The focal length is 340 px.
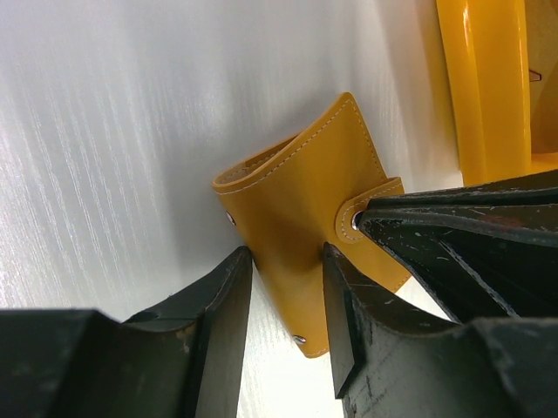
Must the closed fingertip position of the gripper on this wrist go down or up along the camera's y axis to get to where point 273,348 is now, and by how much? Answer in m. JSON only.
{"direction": "down", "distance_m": 0.052}

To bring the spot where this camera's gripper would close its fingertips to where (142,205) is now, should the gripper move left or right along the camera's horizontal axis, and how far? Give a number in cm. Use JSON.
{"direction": "left", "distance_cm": 5.4}

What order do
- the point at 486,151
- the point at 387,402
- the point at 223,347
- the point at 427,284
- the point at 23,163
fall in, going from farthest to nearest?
the point at 486,151 → the point at 427,284 → the point at 23,163 → the point at 223,347 → the point at 387,402

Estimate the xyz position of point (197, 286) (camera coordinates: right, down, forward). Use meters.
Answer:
(-0.024, 0.022, 0.096)

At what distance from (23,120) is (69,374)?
4.16 inches

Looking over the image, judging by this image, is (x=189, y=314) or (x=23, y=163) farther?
(x=23, y=163)

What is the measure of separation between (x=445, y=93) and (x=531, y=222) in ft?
0.360

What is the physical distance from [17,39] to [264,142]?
0.283 ft

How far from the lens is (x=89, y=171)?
0.385 ft

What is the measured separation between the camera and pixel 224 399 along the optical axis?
0.086 meters

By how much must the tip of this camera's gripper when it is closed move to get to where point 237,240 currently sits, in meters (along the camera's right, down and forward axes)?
(-0.021, -0.005, 0.000)

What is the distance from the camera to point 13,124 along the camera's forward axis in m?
0.105

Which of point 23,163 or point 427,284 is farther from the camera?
point 427,284

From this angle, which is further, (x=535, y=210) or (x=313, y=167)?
(x=313, y=167)

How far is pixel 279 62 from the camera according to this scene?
0.137 metres

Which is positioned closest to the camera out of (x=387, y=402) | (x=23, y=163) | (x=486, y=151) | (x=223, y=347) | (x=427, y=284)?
(x=387, y=402)

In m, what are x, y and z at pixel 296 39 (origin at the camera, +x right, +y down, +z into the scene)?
(0.005, -0.069, 0.138)

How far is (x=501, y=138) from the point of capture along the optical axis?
15.3 cm

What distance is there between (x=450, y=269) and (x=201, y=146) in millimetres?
105

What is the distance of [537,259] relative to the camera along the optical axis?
9.9 cm

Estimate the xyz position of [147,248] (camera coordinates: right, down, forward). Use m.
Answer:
(-0.053, 0.015, 0.133)

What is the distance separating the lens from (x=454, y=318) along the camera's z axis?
0.415ft

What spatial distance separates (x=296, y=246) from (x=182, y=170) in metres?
0.055

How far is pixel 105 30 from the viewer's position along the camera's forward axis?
0.109 meters

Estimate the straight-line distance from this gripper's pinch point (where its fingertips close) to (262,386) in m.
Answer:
0.079

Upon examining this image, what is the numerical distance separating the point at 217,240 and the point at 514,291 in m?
0.110

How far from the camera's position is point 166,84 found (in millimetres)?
121
